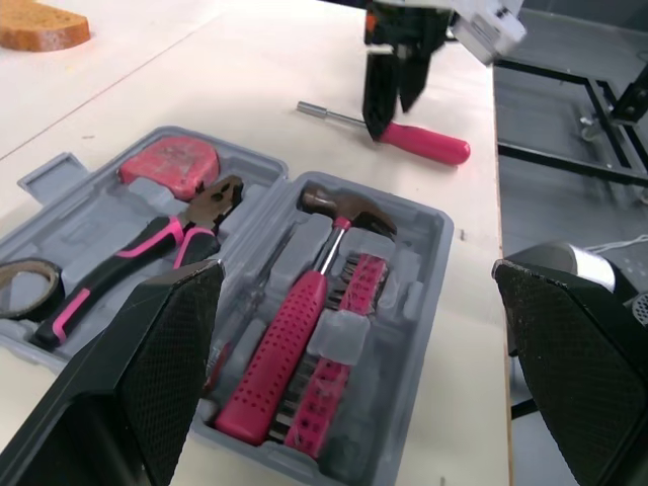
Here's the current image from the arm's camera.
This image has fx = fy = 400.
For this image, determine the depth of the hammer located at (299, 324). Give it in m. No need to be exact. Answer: approximately 0.22 metres
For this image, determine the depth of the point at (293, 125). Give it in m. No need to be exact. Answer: approximately 0.39 metres
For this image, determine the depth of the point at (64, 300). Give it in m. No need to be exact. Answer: approximately 0.22 metres
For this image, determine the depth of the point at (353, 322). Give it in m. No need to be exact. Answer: approximately 0.22 metres
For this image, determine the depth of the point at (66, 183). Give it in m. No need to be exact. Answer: approximately 0.27 metres
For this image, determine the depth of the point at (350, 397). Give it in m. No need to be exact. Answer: approximately 0.20 metres
